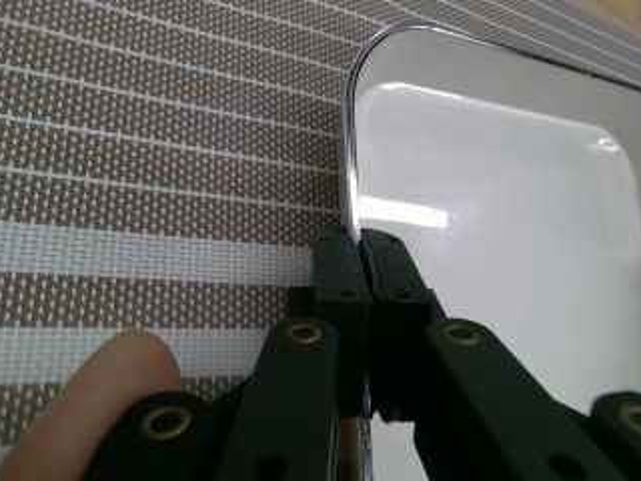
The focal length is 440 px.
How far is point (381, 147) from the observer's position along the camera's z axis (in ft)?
0.446

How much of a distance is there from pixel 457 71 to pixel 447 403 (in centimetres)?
12.4

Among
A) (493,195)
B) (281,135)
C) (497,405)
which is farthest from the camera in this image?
(493,195)

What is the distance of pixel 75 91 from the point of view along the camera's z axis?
10.7 centimetres

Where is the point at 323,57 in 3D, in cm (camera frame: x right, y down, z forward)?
(0.1, -6.2, 14.6)

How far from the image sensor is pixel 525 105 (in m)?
0.172

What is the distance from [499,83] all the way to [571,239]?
2.57 inches

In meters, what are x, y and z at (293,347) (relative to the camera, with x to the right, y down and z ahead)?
(-0.004, 0.017, 0.067)

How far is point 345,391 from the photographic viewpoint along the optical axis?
0.079 m

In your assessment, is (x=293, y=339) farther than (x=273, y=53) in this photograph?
No

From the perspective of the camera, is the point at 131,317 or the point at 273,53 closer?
the point at 131,317

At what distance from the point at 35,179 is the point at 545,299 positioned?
156 millimetres

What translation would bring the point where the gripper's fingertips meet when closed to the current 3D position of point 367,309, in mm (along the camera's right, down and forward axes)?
(0, 5, -33)

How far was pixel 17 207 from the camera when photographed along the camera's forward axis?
0.095m

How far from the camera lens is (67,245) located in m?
0.097

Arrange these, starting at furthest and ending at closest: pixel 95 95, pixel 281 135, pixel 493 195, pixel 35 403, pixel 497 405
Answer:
pixel 493 195 > pixel 281 135 > pixel 95 95 > pixel 35 403 > pixel 497 405

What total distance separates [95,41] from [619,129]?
195mm

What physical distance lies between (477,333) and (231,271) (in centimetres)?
6.5

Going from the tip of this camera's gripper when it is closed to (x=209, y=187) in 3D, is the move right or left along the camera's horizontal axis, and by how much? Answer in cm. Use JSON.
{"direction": "left", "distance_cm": 3.8}

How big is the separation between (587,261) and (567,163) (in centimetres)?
4.1

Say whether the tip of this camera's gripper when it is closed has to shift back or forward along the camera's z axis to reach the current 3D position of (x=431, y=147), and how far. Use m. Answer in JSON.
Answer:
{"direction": "forward", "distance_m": 0.035}

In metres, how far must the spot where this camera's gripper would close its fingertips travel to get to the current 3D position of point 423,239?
0.029

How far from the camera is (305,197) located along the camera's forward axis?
0.129 metres

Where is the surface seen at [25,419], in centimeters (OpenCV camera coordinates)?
(-5.9, 3.6, 8.6)

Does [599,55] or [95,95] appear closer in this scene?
[95,95]

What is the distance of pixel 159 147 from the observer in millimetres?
113

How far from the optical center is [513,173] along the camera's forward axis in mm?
165
